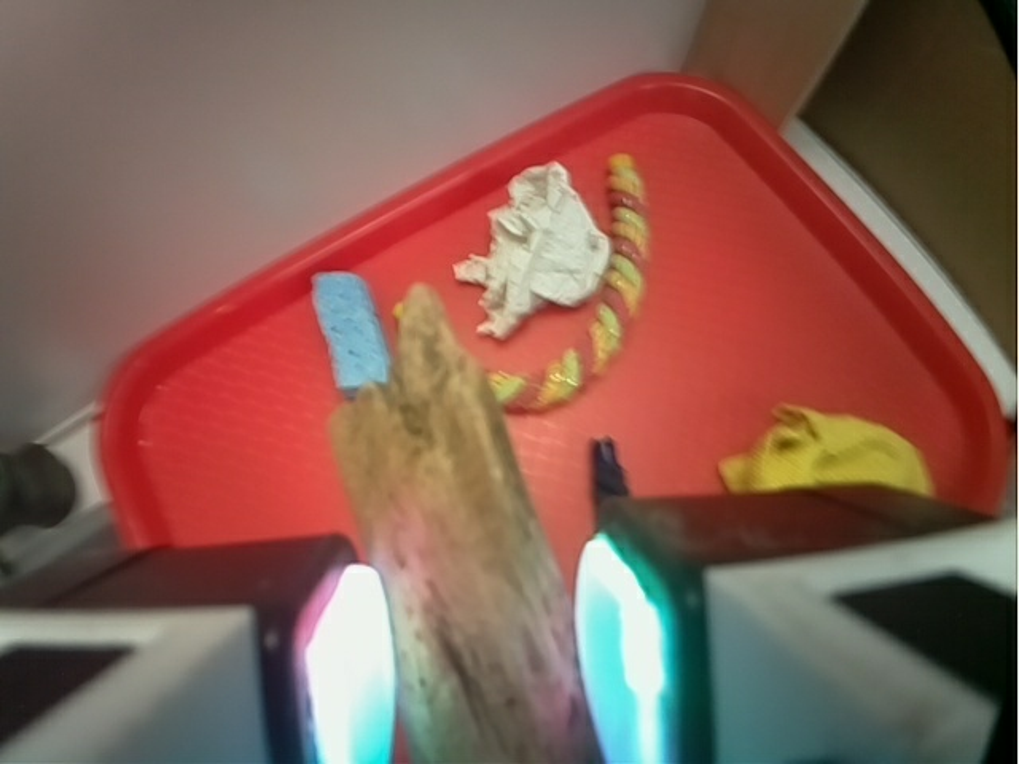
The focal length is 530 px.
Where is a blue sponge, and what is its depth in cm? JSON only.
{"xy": [351, 331], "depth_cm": 27.2}
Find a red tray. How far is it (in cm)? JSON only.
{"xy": [207, 343], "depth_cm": 28.7}
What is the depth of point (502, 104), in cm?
29.5
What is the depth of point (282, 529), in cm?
25.8
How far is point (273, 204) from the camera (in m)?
0.269
